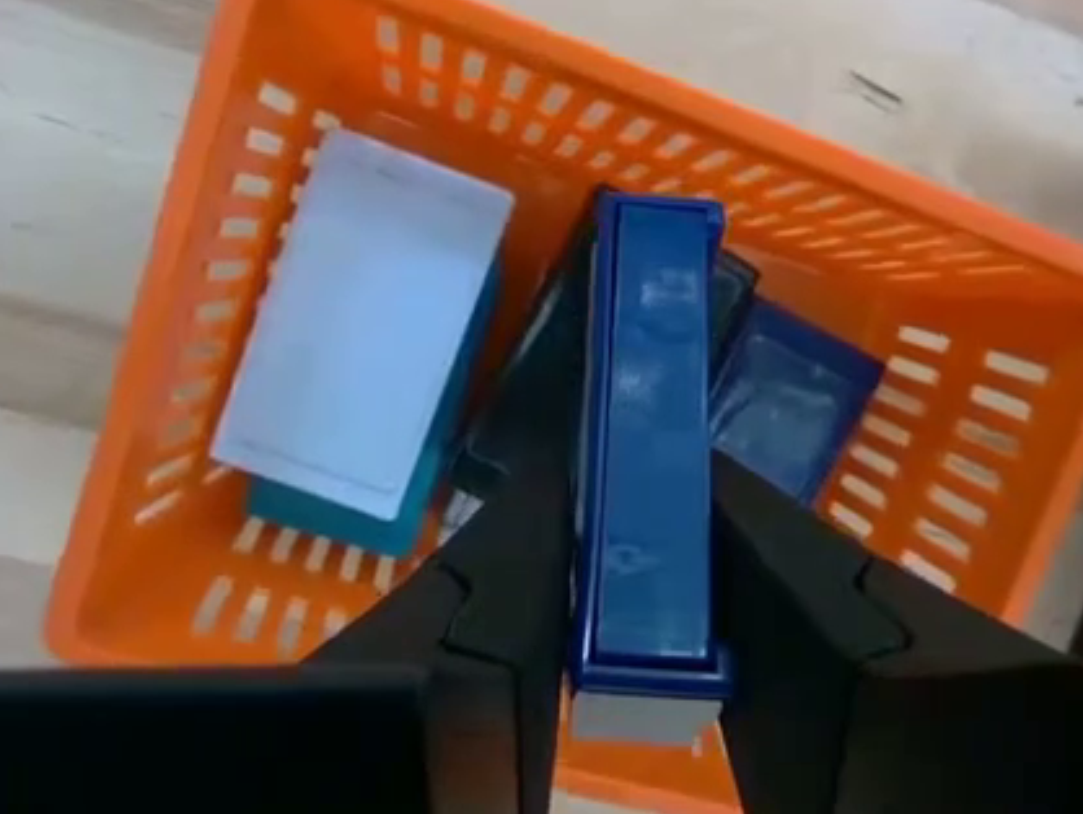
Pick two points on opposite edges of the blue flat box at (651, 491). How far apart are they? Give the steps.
Actual size ≈ 5.7 cm
Endpoints: (651, 198), (651, 693)
Size in the image = 693 - 198 = 495 px
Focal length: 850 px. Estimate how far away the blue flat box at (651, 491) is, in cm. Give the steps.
Distance = focal length × actual size / size in the image = 850 × 5.7 / 495 = 9.8 cm
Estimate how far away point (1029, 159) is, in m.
0.196
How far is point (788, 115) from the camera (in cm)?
18.7
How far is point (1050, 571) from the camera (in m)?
0.214
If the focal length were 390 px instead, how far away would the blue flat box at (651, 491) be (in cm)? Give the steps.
Distance = focal length × actual size / size in the image = 390 × 5.7 / 495 = 4.5 cm
